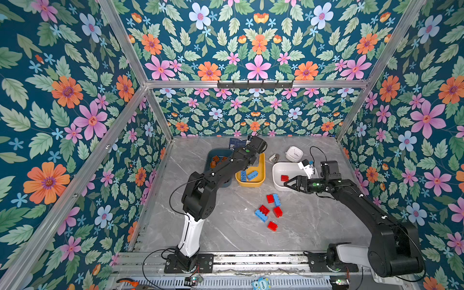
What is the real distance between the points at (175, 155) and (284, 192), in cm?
70.9
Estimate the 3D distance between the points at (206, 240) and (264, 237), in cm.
26.6
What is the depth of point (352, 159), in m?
1.12
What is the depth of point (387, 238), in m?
0.41
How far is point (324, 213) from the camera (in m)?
0.89
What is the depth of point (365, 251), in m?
0.51
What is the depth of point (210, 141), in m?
1.20
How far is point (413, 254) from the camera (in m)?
0.42
